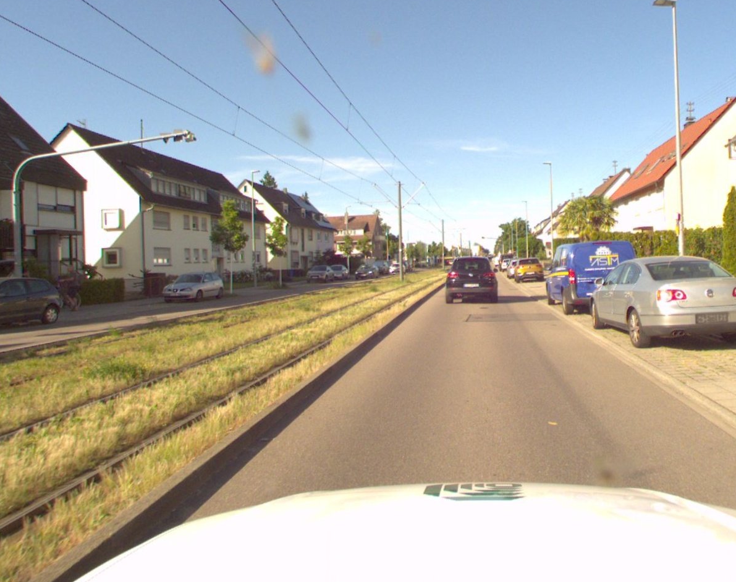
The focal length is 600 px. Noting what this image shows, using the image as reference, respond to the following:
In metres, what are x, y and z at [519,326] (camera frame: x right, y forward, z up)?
(3.40, 12.86, -0.78)

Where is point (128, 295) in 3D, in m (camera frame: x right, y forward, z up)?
(-12.97, 36.37, -0.15)

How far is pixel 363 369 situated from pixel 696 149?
33004 millimetres

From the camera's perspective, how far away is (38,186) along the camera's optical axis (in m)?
34.7

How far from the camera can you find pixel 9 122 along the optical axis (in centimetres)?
3694

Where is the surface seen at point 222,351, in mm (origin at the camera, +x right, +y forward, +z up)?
(-2471, 11364, -1035)

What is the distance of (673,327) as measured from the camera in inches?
328

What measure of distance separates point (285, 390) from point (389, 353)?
9.85ft

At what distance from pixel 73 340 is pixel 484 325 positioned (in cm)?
882

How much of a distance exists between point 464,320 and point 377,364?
644 centimetres

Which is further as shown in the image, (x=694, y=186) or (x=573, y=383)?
(x=694, y=186)

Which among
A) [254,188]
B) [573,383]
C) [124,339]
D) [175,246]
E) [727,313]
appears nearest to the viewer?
[573,383]

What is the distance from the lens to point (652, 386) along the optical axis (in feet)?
21.6

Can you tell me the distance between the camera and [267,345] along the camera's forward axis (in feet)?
36.8

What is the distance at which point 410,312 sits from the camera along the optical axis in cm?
1752

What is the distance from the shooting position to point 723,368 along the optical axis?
281 inches

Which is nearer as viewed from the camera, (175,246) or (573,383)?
(573,383)

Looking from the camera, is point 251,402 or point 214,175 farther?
point 214,175

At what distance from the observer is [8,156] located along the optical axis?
33113 mm

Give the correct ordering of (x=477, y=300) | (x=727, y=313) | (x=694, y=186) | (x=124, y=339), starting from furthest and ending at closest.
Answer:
(x=694, y=186) > (x=477, y=300) > (x=124, y=339) > (x=727, y=313)

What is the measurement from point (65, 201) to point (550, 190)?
104ft

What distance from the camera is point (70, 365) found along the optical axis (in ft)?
34.5

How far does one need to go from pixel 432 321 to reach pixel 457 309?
3488 mm
